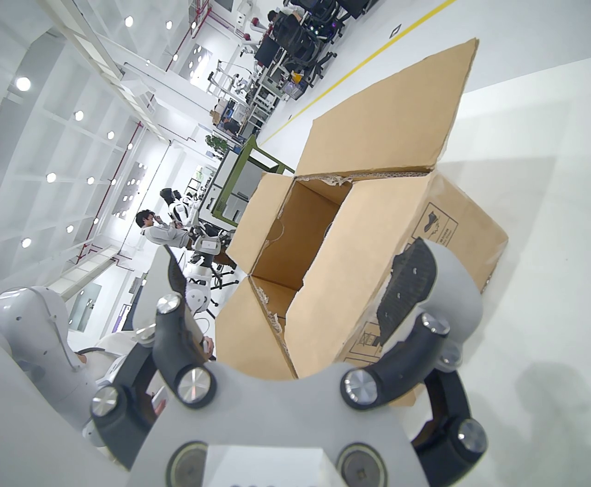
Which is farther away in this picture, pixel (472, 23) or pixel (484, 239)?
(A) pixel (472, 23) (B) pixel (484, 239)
(A)
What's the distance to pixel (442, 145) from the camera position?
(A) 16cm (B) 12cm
(A)
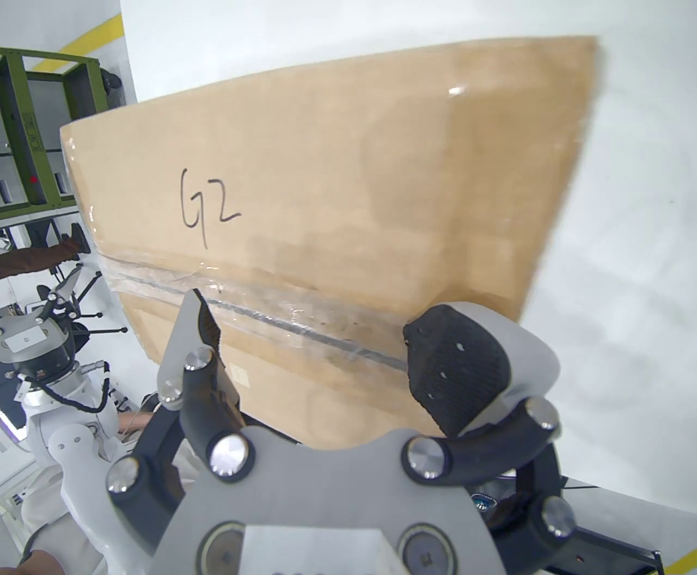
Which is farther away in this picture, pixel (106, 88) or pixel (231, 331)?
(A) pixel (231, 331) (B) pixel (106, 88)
(B)
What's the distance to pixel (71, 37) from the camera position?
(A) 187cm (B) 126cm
(B)
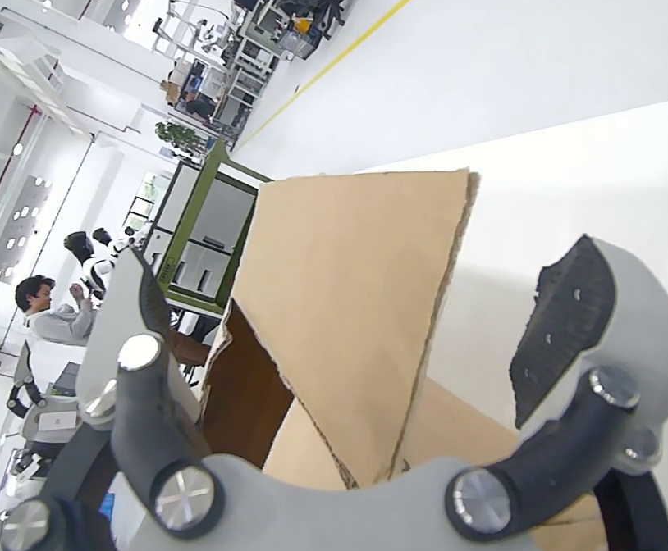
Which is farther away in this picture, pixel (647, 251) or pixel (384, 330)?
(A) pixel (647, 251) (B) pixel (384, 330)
(A)
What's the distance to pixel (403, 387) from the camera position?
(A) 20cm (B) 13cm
(B)
